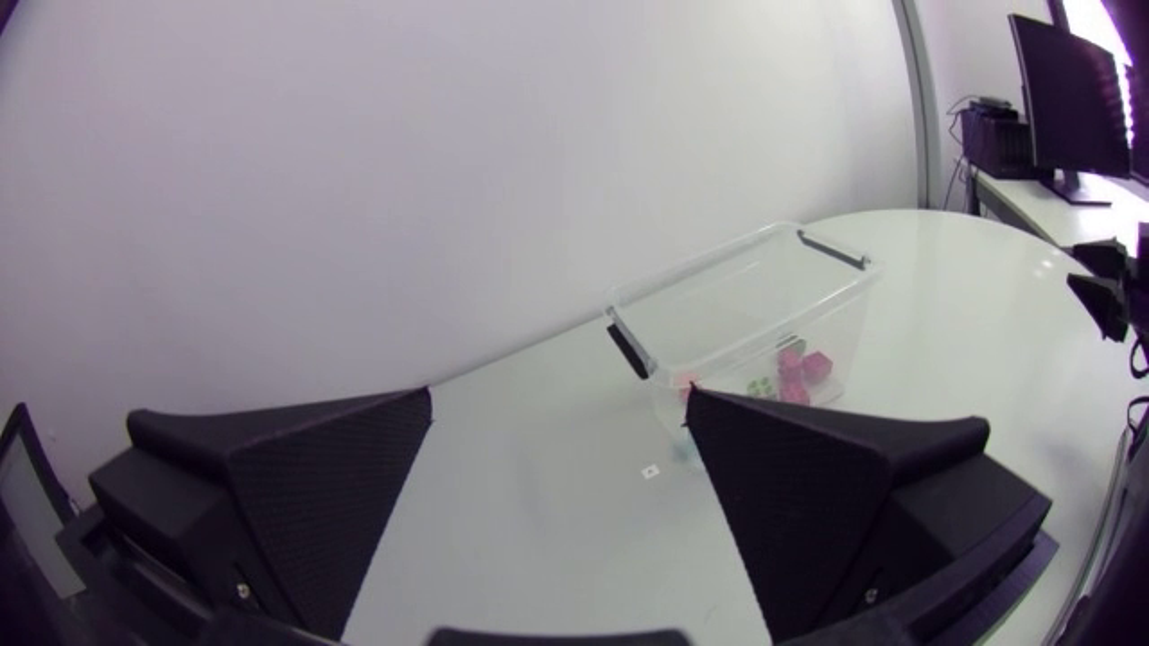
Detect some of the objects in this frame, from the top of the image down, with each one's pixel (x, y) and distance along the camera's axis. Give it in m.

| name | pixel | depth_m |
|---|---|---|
| clear plastic storage box | [778, 311] | 0.510 |
| pink toy block | [789, 361] | 0.342 |
| pink toy block | [817, 366] | 0.364 |
| green toy block | [760, 388] | 0.345 |
| pink toy block | [794, 393] | 0.374 |

